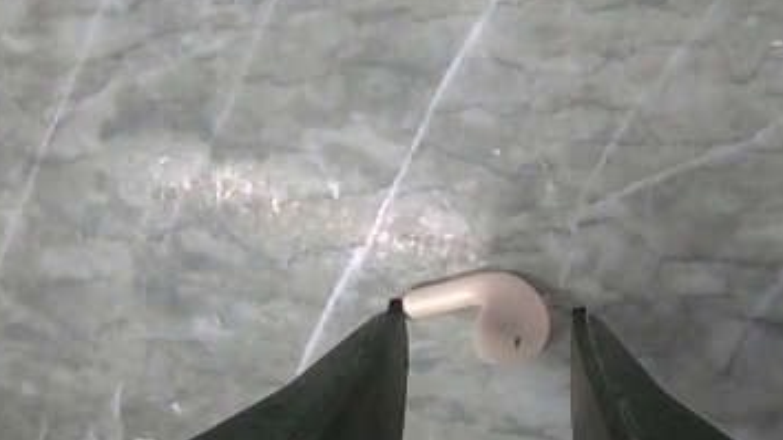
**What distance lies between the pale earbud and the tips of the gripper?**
About 2.5 centimetres

